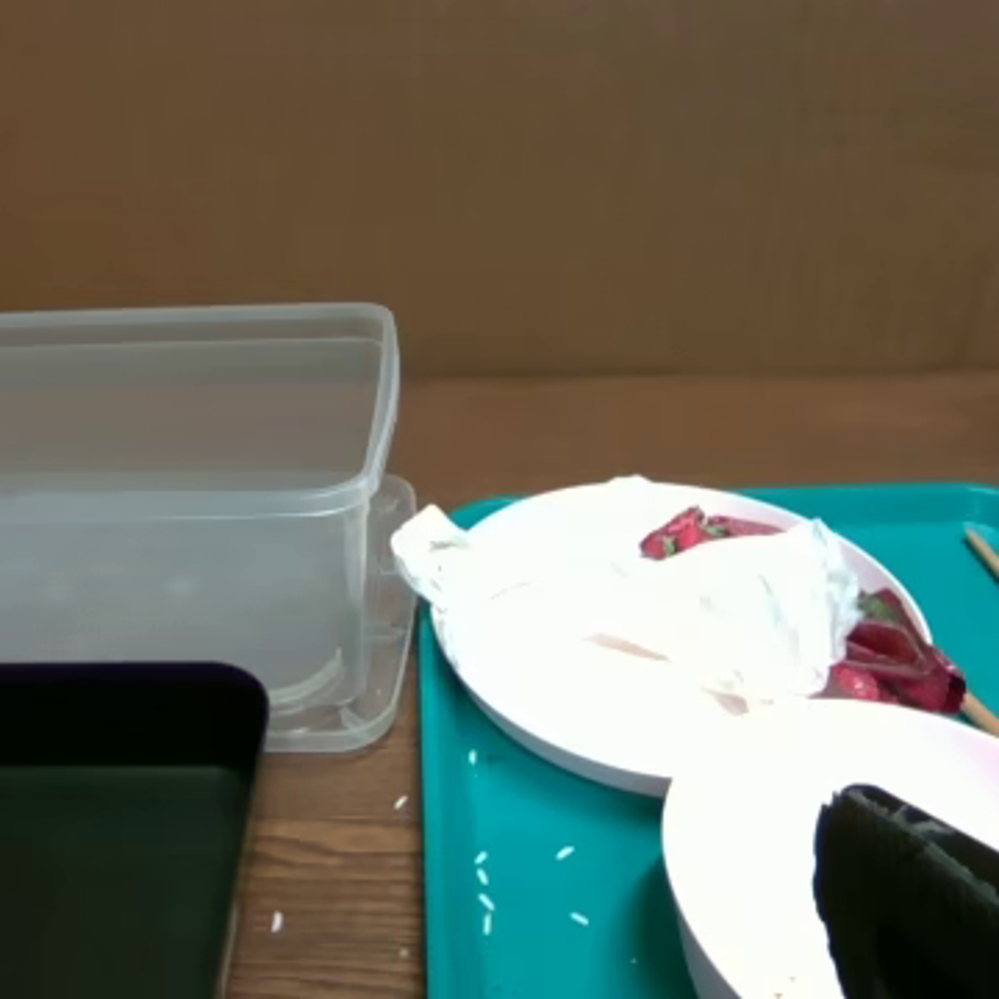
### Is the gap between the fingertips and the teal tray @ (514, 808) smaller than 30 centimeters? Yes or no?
Yes

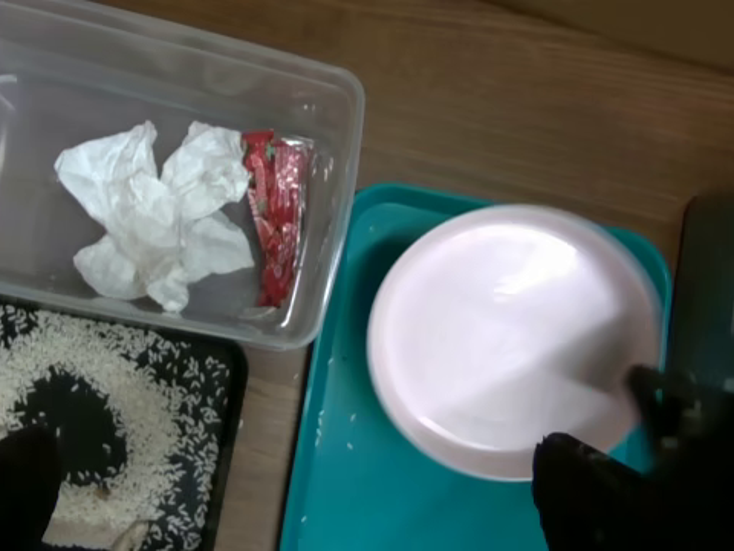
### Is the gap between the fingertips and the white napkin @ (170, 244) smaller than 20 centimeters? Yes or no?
No

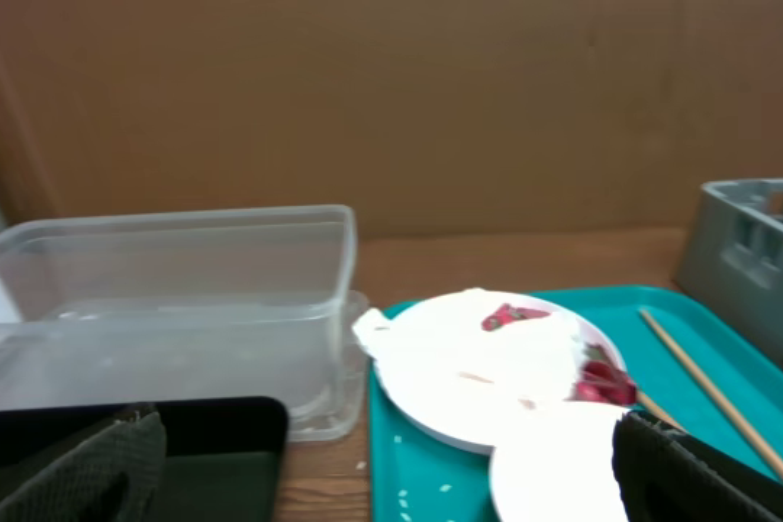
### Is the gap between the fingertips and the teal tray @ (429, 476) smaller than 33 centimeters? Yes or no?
Yes

